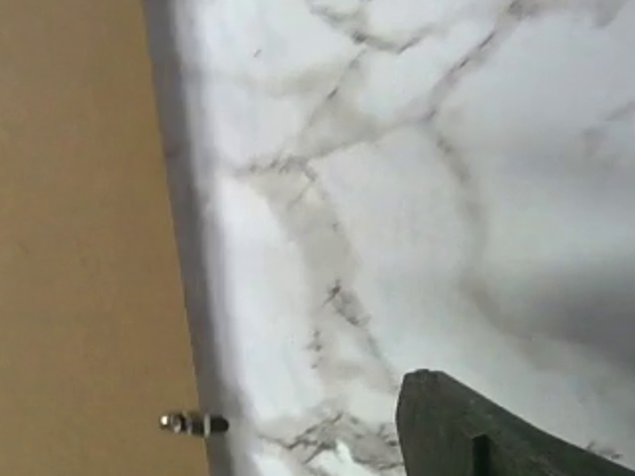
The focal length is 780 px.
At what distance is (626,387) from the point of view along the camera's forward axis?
0.15 metres

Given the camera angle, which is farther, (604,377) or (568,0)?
(604,377)

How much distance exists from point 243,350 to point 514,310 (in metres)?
0.10

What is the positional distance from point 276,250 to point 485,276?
66 millimetres

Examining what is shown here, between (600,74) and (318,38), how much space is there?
0.210 ft

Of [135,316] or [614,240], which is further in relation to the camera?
[135,316]

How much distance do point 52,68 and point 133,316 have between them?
77 millimetres

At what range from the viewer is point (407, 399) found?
0.15m

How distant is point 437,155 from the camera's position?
16.6cm

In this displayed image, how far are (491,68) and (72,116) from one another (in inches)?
4.63

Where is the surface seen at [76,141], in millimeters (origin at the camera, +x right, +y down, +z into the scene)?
(-68, -27, 215)

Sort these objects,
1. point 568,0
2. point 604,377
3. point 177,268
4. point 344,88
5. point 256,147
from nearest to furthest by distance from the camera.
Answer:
point 568,0 < point 604,377 < point 344,88 < point 256,147 < point 177,268

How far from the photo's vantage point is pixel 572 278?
0.15m

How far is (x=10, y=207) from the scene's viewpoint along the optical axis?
0.716ft

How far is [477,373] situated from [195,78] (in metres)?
0.11

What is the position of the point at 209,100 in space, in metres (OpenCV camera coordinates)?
(-0.030, -0.037, 0.212)

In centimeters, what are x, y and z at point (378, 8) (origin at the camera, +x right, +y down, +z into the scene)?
(1.2, -4.6, 16.3)

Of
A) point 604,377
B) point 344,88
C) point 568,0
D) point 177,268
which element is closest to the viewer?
point 568,0

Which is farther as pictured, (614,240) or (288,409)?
(288,409)

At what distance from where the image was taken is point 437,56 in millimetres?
157

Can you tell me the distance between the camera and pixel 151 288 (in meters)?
0.23

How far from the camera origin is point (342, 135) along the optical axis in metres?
0.18

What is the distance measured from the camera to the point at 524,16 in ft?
0.47
